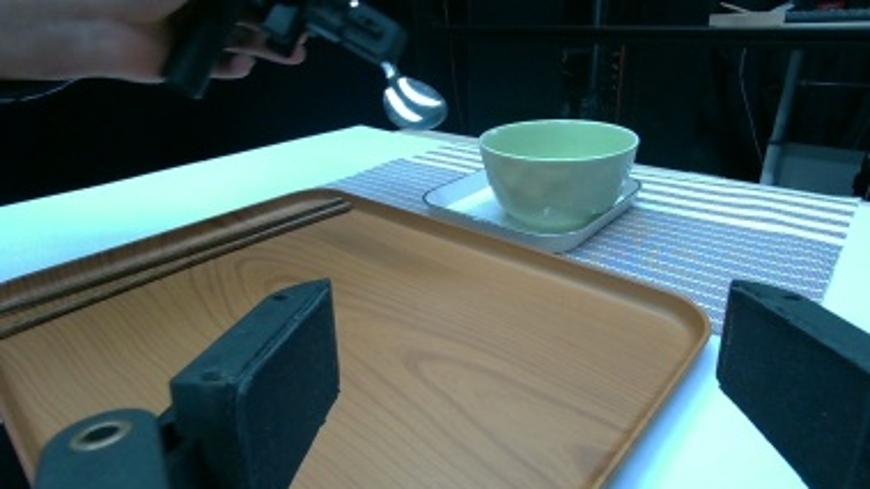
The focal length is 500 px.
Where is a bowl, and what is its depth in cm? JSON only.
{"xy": [558, 161], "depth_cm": 32.7}
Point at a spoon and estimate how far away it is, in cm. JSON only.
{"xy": [416, 109], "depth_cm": 33.3}
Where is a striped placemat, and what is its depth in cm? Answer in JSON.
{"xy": [708, 233], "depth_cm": 37.3}
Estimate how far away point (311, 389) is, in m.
0.084
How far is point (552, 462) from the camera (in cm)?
19.3
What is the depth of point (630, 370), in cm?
23.8
